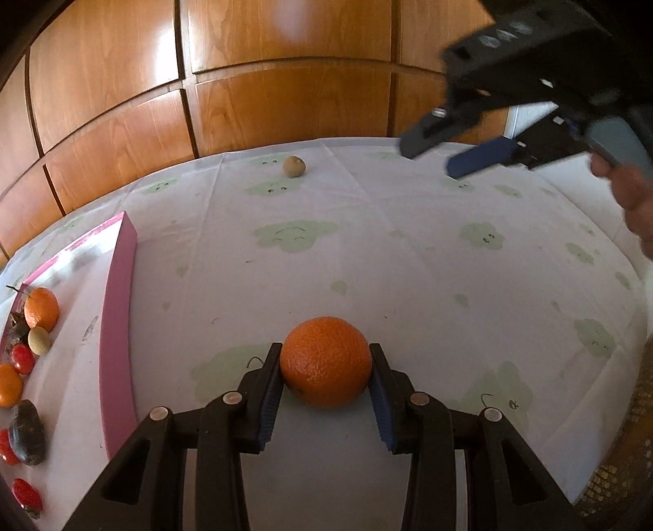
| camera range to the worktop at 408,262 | 17.4 centimetres |
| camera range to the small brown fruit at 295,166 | 26.6 centimetres |
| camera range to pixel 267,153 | 34.1 centimetres |
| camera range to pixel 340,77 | 33.5 centimetres |
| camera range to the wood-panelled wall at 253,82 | 30.8 centimetres |
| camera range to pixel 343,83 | 34.3 centimetres |
